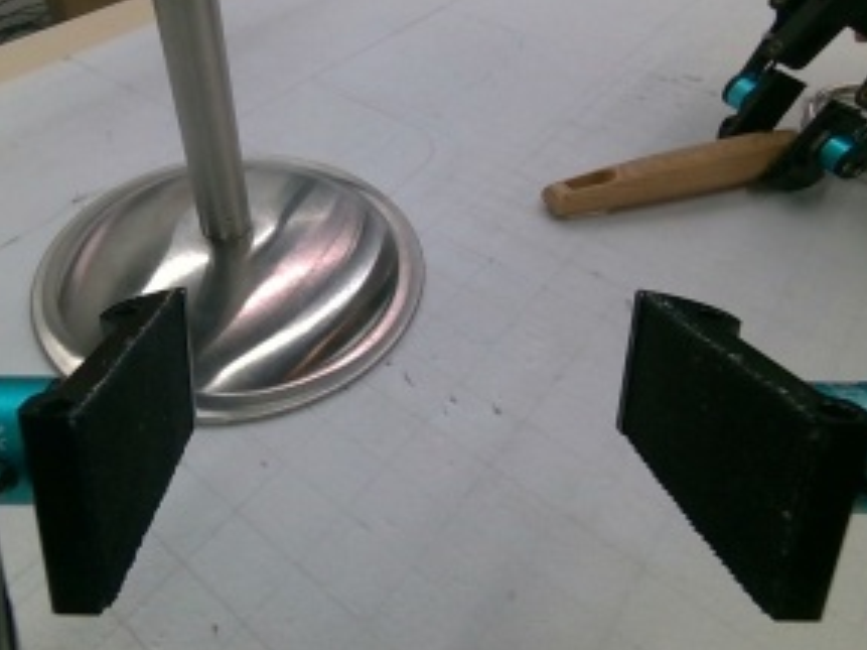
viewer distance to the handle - 0.28 m.
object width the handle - 0.02 m.
